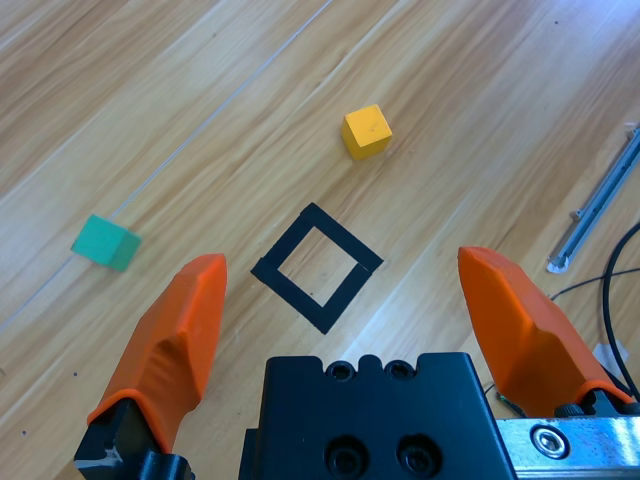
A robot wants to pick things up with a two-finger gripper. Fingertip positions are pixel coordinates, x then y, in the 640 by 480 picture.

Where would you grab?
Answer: [[331, 139], [395, 137]]

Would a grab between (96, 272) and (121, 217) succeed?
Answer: Yes

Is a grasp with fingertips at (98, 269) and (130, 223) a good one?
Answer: Yes

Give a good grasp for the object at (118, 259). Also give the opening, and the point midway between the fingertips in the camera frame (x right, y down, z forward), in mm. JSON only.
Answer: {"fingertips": [[80, 226], [146, 267]], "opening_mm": 84, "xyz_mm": [-214, 4, 406]}

